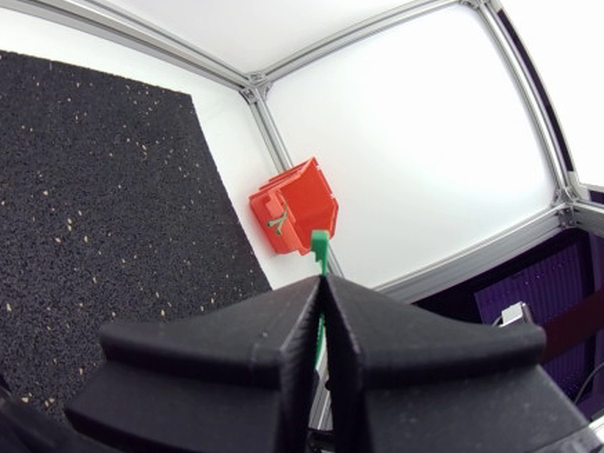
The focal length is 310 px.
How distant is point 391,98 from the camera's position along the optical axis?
78.3cm

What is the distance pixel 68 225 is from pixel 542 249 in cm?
308.3

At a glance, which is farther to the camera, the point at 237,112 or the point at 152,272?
the point at 237,112

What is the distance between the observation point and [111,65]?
34.4 centimetres

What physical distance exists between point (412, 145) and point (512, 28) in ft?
1.652

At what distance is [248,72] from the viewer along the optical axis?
0.798 m

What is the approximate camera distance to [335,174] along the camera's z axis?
869 millimetres

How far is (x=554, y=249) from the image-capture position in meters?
2.101

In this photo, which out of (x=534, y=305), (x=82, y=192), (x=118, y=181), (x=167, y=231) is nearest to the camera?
(x=82, y=192)

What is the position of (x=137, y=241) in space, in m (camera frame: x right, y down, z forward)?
(-0.177, 0.019, 0.305)

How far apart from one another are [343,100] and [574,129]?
656 mm

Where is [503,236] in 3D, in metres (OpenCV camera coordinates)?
(0.565, 0.042, 0.753)

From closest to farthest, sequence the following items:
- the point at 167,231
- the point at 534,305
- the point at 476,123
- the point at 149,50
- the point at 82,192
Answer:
1. the point at 82,192
2. the point at 167,231
3. the point at 149,50
4. the point at 476,123
5. the point at 534,305

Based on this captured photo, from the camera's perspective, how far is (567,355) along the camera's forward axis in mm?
2016

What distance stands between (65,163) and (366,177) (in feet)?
2.434

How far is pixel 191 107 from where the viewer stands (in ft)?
1.667

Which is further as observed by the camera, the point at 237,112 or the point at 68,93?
the point at 237,112

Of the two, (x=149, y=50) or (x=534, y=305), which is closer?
(x=149, y=50)

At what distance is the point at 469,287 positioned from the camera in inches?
90.23

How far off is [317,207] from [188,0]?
55.7 cm

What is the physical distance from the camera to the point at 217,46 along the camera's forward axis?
23.65 inches

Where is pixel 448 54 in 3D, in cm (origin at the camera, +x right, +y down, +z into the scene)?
(40.8, -47.6, 71.1)

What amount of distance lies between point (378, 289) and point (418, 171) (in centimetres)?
35.4
